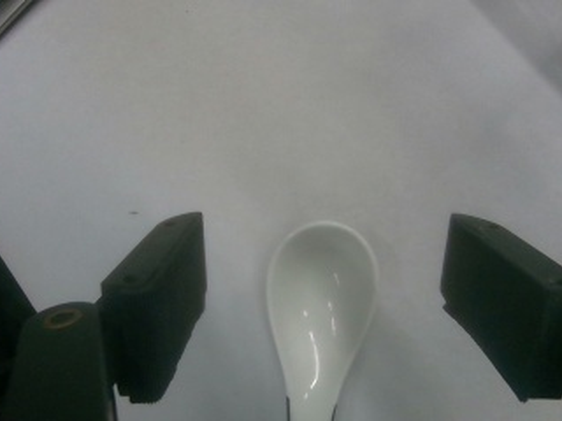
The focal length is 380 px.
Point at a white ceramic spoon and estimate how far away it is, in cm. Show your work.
Position in the image: (324, 307)
Edge pixels: (269, 321), (371, 321)
Size in the image = 371 - 269 = 102 px
True size ~ 4.2 cm
Depth = focal length * true size / size in the image = 380 * 4.2 / 102 = 15.6 cm
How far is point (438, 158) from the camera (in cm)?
17.0
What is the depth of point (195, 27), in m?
0.179
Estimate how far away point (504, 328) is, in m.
0.077
